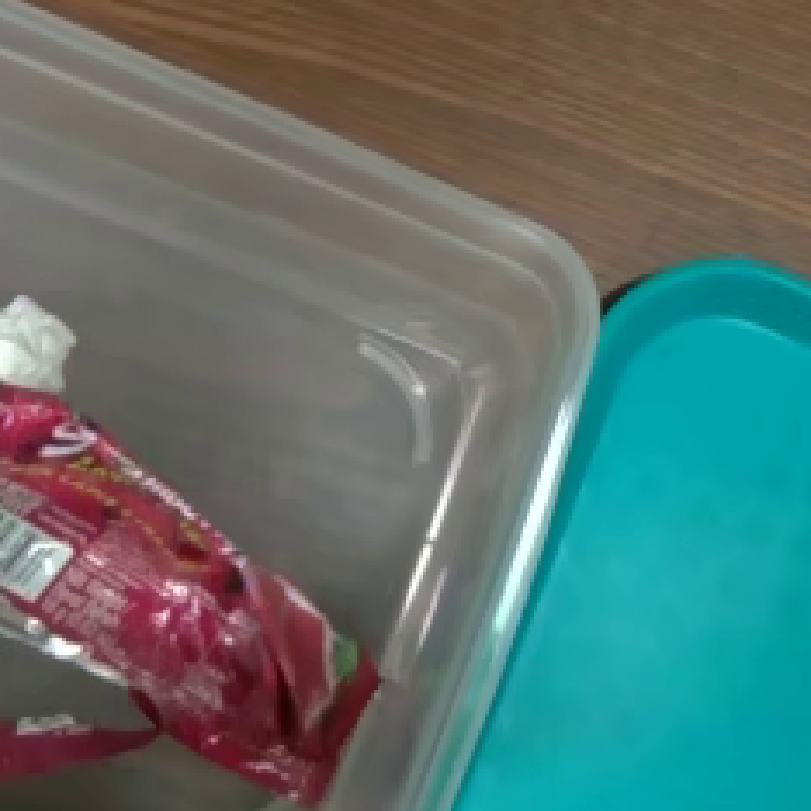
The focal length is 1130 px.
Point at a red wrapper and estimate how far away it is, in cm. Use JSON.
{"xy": [57, 528], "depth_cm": 25.0}
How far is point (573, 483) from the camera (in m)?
0.336
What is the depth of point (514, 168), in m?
0.342
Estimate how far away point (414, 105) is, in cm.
33.8
